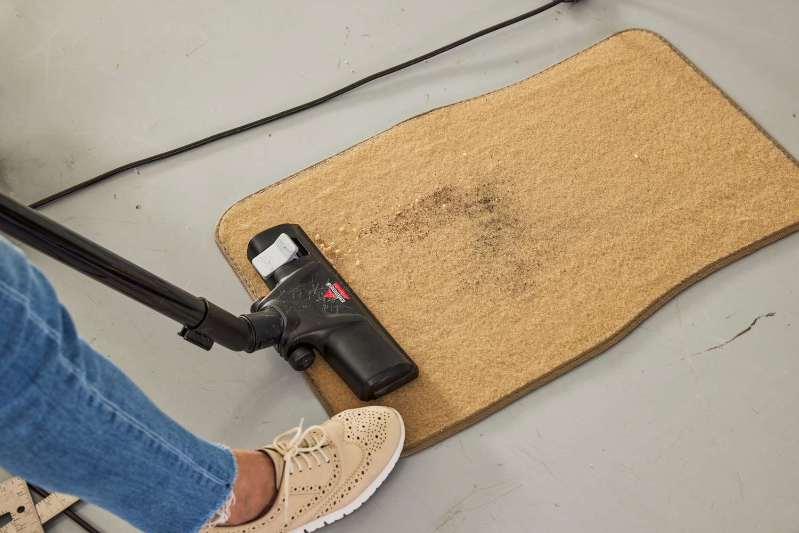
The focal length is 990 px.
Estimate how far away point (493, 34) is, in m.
1.529
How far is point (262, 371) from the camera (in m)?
1.250
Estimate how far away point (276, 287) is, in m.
1.228
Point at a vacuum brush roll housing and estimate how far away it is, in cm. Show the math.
Pixel: (325, 315)
Edge pixels: (255, 236), (391, 390)
Span in pixels = √((391 - 255)² + (390 - 236)²) = 205 px
Actual span ≈ 25.0 cm
Distance = focal length · actual span / span in pixels = 990 · 25.0 / 205 = 120.7 cm
